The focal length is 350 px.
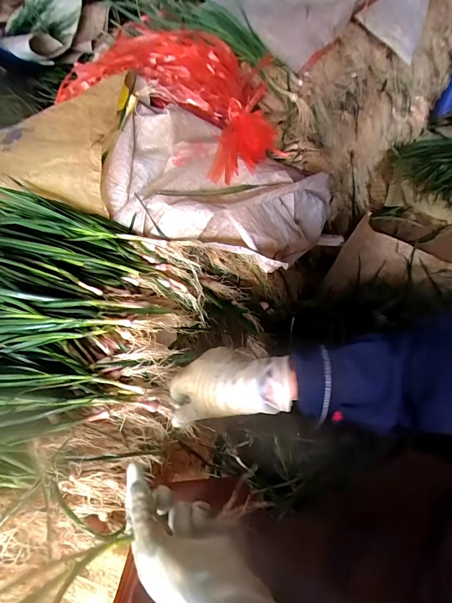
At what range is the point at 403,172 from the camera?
1372 mm

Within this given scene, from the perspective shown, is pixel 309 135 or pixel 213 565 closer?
pixel 213 565

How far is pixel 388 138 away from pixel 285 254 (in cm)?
112.5

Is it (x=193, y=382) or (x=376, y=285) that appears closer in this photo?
(x=193, y=382)

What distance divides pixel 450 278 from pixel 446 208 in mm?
348

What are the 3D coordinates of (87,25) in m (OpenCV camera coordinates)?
(-0.421, -0.843, 1.052)

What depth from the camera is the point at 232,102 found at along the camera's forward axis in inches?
23.86

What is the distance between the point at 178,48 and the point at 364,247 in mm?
765

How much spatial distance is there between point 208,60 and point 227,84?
0.257 feet

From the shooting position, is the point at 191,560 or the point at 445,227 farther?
the point at 445,227

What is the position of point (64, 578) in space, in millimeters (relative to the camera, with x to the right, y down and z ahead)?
(-134, 229, 285)

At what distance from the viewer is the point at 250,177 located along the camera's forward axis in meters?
0.569

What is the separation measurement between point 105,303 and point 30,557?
330mm

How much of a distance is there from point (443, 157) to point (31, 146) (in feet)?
4.865

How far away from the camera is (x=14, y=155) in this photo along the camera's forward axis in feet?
2.007

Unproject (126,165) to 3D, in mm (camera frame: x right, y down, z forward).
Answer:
(-164, -225, 570)

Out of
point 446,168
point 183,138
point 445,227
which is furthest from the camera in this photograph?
point 446,168

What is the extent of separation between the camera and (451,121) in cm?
187.3

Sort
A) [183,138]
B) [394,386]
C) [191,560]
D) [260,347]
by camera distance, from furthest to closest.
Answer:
[260,347]
[183,138]
[394,386]
[191,560]

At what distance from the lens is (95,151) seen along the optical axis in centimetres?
52.9

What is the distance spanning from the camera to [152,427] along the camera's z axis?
0.499m

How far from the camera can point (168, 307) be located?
0.528 metres

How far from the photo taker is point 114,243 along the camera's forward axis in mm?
550
